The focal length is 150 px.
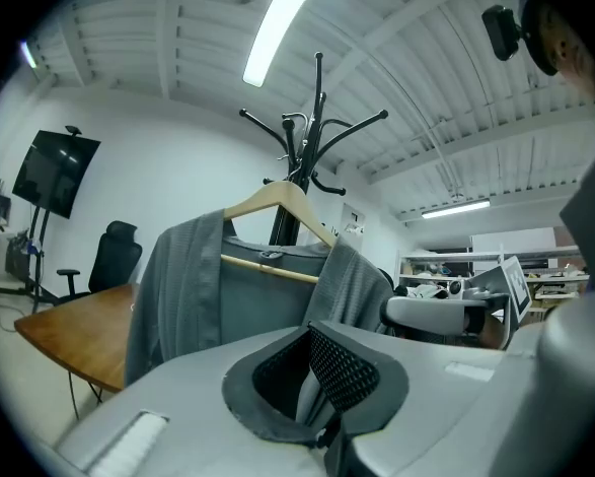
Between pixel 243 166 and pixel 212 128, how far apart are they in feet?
2.05

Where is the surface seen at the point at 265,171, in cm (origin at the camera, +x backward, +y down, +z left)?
(-167.0, -77.6, 37.6)

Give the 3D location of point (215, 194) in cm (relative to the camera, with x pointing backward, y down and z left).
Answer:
(-140.6, -44.2, 81.8)

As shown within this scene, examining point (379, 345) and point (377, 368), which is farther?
point (379, 345)

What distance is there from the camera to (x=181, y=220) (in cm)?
124.3

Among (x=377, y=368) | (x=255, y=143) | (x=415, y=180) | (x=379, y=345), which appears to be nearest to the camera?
(x=377, y=368)

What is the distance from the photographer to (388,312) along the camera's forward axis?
118mm

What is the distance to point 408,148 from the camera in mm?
1526

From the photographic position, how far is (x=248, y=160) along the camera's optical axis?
62.70 inches

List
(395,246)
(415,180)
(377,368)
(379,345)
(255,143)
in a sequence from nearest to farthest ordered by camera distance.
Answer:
(377,368) → (379,345) → (255,143) → (415,180) → (395,246)

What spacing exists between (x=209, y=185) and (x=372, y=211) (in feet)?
7.31

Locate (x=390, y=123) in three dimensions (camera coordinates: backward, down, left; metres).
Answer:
(-1.308, -1.301, -1.020)

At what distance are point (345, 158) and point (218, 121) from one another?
1769 millimetres

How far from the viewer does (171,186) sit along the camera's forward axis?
3.975ft

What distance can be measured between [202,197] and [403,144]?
236.6cm

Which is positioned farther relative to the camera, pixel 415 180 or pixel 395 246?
pixel 395 246

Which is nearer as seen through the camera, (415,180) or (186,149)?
(186,149)

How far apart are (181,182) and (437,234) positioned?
4432 mm

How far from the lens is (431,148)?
4.509ft

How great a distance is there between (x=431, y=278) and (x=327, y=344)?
3.18m

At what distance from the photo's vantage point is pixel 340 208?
191.7 centimetres

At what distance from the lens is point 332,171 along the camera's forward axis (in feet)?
7.33

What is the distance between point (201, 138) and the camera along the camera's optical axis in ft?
4.47
